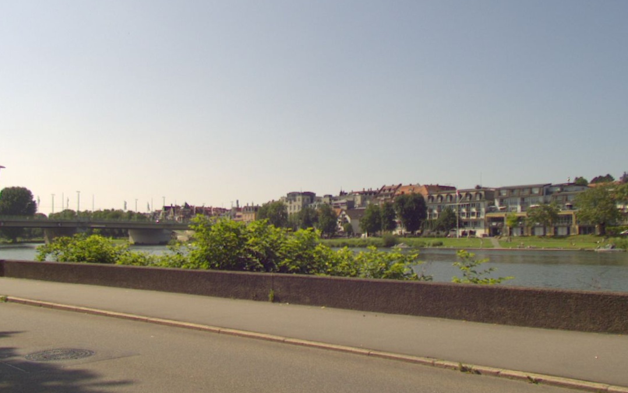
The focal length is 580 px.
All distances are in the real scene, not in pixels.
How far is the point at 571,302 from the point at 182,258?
34.9ft

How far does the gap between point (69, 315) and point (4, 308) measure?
2.42m

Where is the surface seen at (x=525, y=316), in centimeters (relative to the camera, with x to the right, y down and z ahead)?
(320, 180, 914)

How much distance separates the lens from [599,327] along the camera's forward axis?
8564mm

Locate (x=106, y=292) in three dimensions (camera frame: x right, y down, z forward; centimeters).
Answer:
(-556, 250, 1513)

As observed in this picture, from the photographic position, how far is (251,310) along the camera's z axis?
11252 millimetres

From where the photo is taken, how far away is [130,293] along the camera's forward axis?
14885 mm

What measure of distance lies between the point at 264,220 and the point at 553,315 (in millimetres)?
8023

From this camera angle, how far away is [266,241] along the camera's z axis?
48.6ft

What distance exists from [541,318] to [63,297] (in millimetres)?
10696

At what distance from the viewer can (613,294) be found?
845 centimetres

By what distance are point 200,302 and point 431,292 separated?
17.1 ft

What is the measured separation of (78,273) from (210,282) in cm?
581

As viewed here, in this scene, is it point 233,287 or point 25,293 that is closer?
point 233,287

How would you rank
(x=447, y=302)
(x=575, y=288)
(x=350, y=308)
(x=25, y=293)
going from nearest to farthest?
(x=575, y=288)
(x=447, y=302)
(x=350, y=308)
(x=25, y=293)

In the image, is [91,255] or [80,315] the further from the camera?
[91,255]

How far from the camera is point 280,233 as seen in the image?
13.9 metres

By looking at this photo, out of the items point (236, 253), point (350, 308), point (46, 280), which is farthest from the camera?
point (46, 280)

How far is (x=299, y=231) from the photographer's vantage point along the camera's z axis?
44.7 feet

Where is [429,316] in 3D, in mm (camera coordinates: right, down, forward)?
(1941, 1990, 10064)

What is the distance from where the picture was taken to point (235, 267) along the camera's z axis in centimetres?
1367

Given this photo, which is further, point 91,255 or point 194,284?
point 91,255

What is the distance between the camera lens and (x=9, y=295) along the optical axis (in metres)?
14.4
